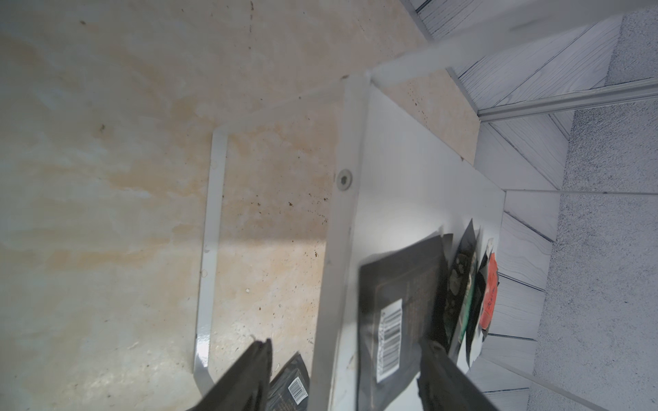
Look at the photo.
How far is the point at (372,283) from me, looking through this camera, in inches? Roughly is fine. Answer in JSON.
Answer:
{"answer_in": 4}
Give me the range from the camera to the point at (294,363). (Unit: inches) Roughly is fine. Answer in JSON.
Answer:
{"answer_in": 11}
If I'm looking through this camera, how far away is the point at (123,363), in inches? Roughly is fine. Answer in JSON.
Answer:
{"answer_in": 7}
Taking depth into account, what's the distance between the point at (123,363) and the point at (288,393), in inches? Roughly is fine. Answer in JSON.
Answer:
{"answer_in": 7}
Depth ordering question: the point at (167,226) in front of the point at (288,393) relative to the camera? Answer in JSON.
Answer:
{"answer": true}
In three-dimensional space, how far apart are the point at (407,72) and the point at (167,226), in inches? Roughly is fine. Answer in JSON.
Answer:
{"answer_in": 8}
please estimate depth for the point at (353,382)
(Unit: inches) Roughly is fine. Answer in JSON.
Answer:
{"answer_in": 4}
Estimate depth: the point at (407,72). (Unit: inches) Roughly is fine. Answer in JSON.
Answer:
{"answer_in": 3}
